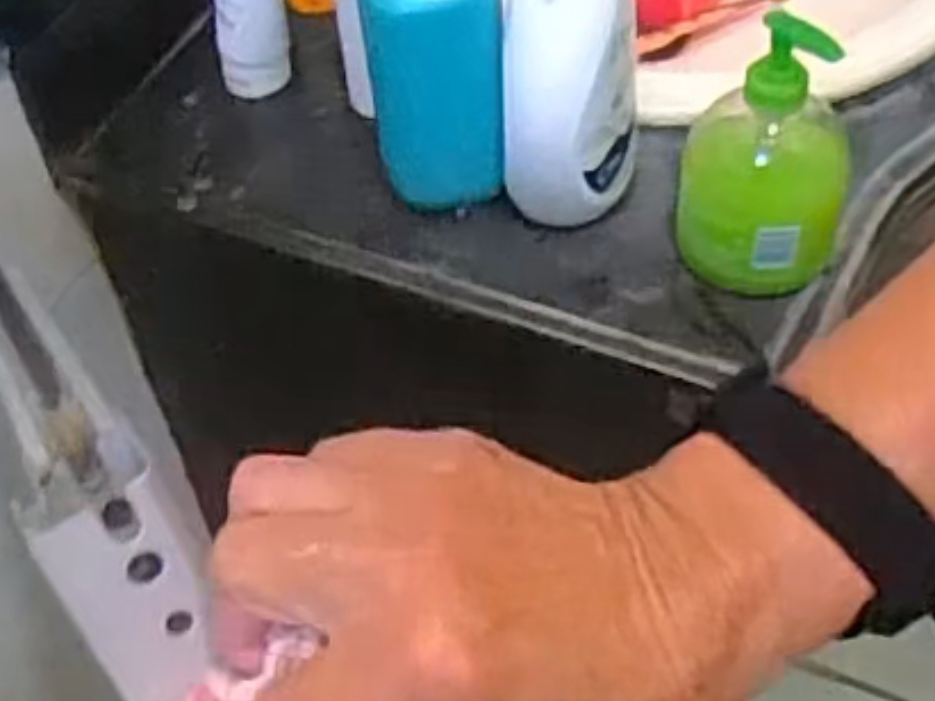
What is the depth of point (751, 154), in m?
0.647
